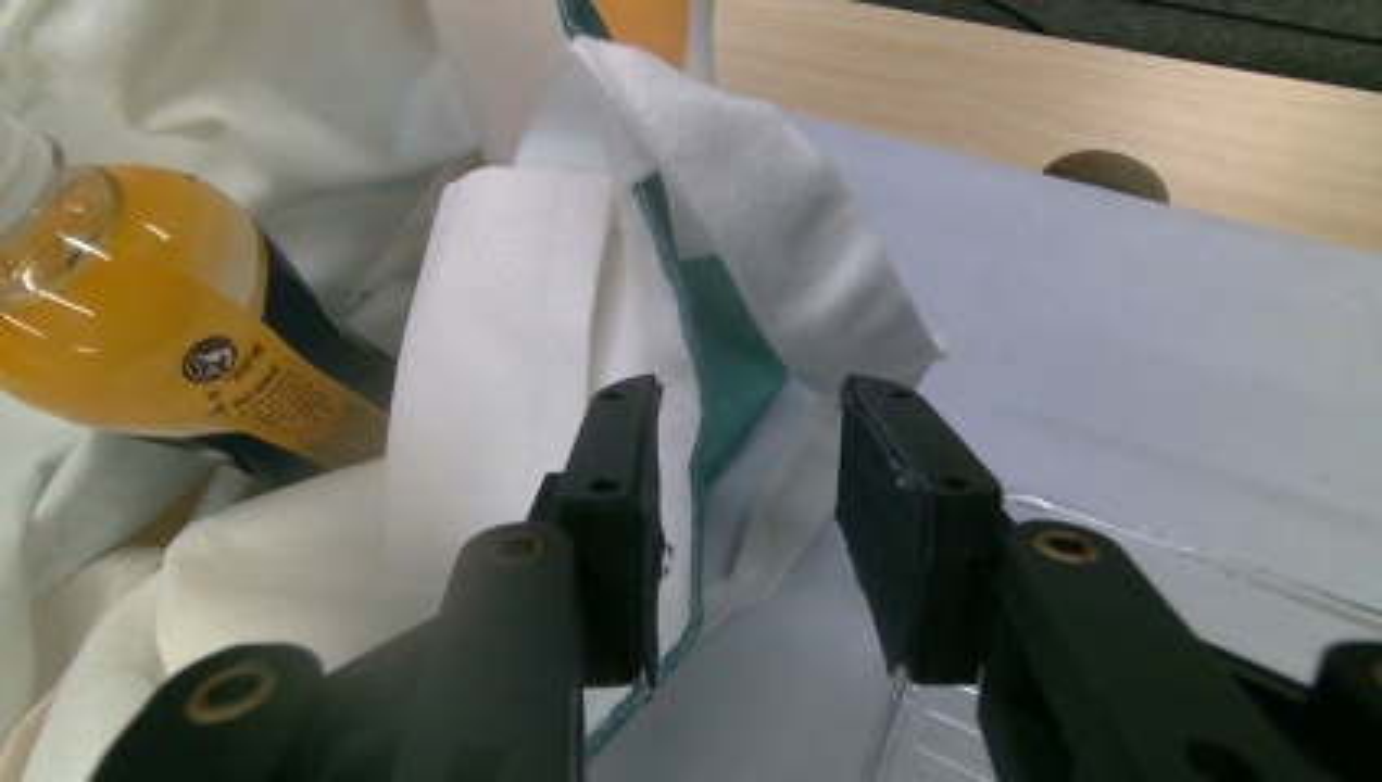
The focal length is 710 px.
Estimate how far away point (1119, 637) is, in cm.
5.8
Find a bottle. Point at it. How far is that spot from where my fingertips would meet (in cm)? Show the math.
Where the fingertips would meet: at (745, 431), depth ≈ 11.2 cm
Bottle: at (174, 343), depth ≈ 14.4 cm
Forward = object depth - fingertip depth = 14.4 - 11.2 = 3.2 cm
Right of the fingertips ≈ -11.5 cm
Down from the fingertips ≈ -1.6 cm
Total distance = sqrt(forward^2 + right^2 + down^2) = sqrt(3.2^2 + (-11.5)^2 + (-1.6)^2) = 12.0 cm
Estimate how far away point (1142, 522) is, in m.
0.214
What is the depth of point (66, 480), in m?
0.191
